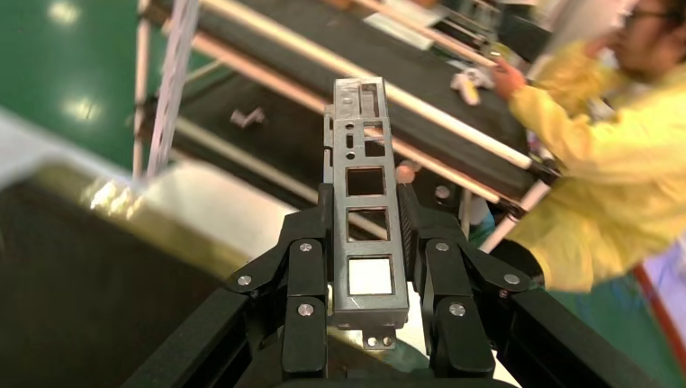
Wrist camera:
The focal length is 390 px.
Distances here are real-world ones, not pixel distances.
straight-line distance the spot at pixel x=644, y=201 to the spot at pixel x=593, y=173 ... 23 centimetres
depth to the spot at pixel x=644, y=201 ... 111 centimetres
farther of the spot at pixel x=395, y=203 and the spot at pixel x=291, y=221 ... the spot at pixel x=395, y=203
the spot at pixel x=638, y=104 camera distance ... 98 centimetres
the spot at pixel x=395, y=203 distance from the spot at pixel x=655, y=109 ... 110 centimetres
